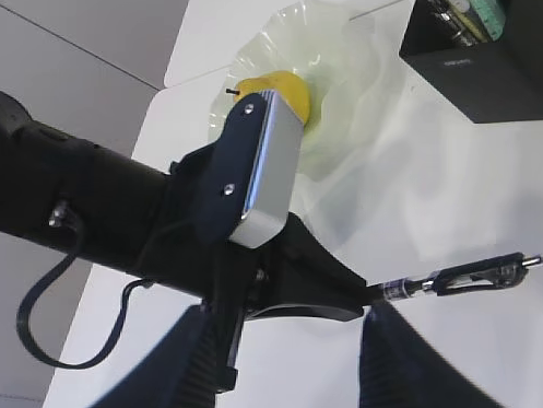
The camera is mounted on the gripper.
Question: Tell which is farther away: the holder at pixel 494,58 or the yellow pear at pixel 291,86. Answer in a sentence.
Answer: Comparing the holder at pixel 494,58 with the yellow pear at pixel 291,86, the object at greater depth is the yellow pear.

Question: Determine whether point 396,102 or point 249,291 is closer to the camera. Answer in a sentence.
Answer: Between point 396,102 and point 249,291, the one more in the foreground is point 249,291.

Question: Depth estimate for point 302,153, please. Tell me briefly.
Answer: Looking through the camera, point 302,153 is about 21.4 inches away.

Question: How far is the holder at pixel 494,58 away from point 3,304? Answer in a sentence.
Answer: As the crow flies, the holder at pixel 494,58 to point 3,304 is 47.9 inches.

